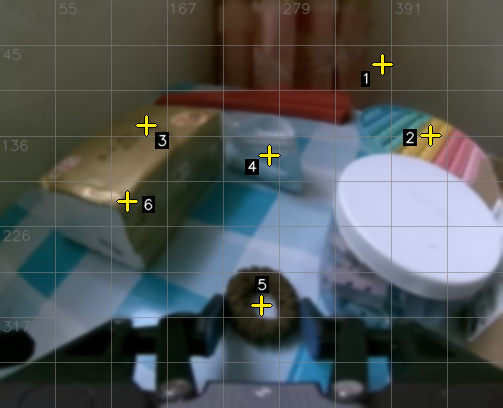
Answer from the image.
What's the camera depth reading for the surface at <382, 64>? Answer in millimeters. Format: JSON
{"value_mm": 896}
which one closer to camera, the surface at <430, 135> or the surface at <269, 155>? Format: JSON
{"value": "surface at <269, 155>"}
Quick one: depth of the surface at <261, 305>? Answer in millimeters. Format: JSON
{"value_mm": 158}
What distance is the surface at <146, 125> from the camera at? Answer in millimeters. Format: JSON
{"value_mm": 219}
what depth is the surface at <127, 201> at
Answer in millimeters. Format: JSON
{"value_mm": 155}
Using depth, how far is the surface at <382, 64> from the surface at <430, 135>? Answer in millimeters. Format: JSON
{"value_mm": 730}
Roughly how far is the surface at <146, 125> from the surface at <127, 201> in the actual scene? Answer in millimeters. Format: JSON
{"value_mm": 91}
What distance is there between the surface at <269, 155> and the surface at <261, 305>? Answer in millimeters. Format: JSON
{"value_mm": 124}
